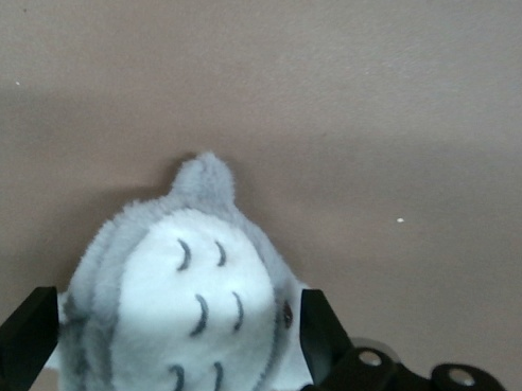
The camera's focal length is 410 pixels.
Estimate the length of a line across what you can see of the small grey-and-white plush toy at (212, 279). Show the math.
Real size ≈ 8.2 cm
Edge pixels: (71, 279), (297, 279)
Size in the image = 297 - 71 = 226 px
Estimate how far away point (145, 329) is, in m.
0.13
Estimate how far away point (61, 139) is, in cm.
16.6
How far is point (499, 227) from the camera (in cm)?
19.7
